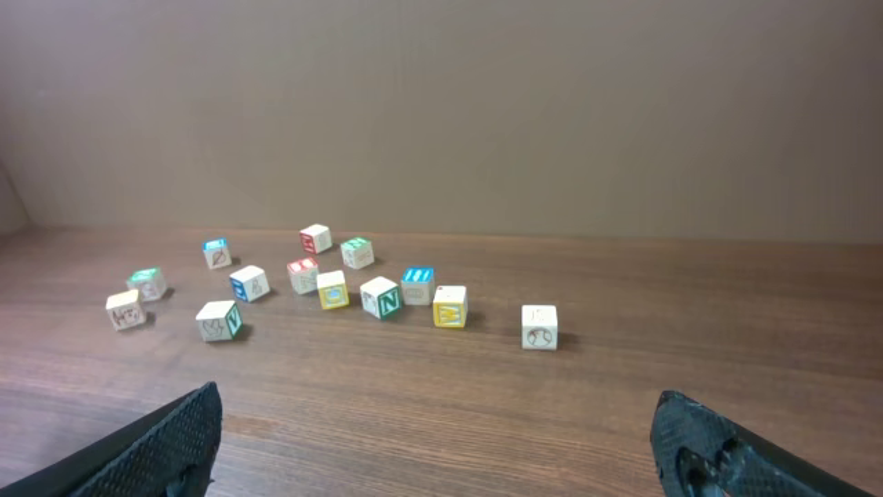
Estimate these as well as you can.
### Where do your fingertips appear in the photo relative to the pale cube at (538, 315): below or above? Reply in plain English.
In the photo, the fingertips are below the pale cube at (538, 315).

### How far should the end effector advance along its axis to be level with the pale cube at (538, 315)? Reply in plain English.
In the pointing direction, the distance still to close between the jaws and the pale cube at (538, 315) is 10.5 in.

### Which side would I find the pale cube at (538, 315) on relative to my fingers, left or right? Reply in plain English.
Aligning the TCP with the pale cube at (538, 315) requires a shift to the right.

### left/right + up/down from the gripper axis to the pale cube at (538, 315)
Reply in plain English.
The alignment correction needed for the pale cube at (538, 315) in the gripper's frame is 3.5 in right and 5.9 in down.

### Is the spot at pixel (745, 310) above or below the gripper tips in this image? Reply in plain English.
The spot at pixel (745, 310) appears above the gripper tips in the image.

